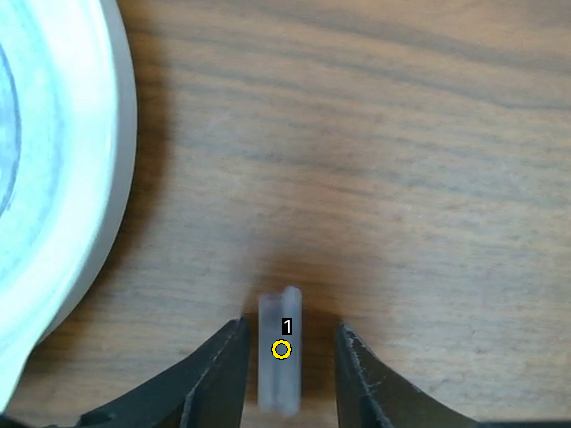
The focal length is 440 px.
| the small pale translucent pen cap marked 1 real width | 15 mm |
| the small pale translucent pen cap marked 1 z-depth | 153 mm |
